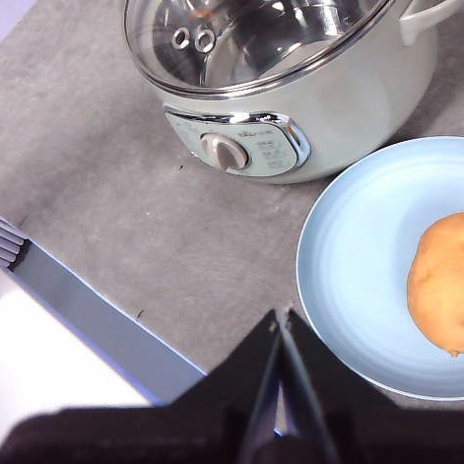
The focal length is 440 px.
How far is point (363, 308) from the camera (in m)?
0.343
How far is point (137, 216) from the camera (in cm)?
46.5
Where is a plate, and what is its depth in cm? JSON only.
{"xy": [372, 247], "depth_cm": 36.0}
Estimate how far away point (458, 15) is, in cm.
43.0
